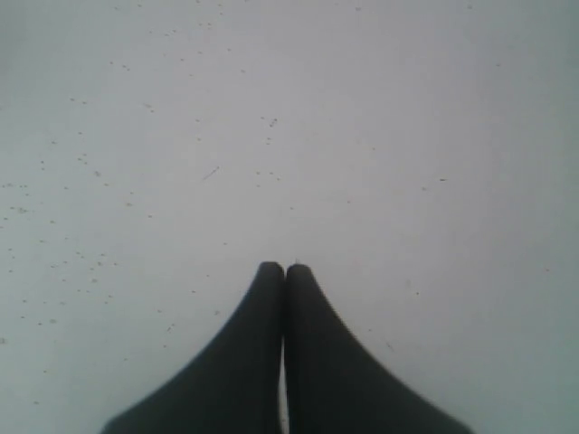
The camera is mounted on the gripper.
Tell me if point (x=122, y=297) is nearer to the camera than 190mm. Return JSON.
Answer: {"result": false}
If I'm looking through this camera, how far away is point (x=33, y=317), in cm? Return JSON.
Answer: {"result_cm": 35.8}
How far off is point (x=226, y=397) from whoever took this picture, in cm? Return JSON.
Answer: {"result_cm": 6.6}
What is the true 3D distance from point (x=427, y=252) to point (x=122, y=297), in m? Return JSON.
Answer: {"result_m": 0.248}
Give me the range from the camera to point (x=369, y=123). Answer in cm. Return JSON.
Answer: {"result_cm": 36.9}
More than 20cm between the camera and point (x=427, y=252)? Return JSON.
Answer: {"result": true}
